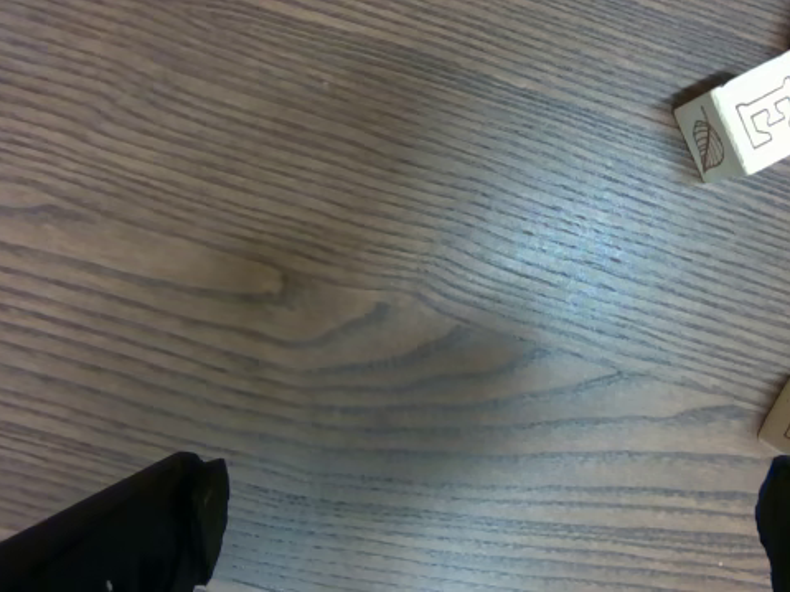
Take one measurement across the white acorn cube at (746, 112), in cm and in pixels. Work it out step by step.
Real span ~ 3.0 cm
Edge pixels: (731, 81), (772, 164)
Apparent span = sqrt((772 - 731)**2 + (164 - 81)**2) = 93 px
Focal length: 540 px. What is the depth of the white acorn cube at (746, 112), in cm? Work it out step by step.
Distance = focal length * real span / apparent span = 540 * 3.0 / 93 = 17.4 cm
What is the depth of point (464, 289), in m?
0.201
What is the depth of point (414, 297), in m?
0.200
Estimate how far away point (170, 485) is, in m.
0.081
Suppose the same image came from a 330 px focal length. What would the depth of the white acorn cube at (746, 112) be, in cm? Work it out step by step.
Distance = focal length * real span / apparent span = 330 * 3.0 / 93 = 10.6 cm
